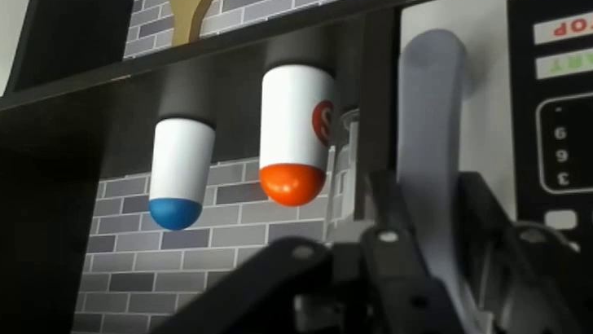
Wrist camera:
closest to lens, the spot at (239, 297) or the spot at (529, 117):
The spot at (239, 297).
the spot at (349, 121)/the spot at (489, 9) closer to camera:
The spot at (489, 9).
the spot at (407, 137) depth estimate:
16.9 centimetres.
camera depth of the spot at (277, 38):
24.6 centimetres.
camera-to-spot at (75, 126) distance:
36.6 centimetres.
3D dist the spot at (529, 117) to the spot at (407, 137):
3.9 centimetres.
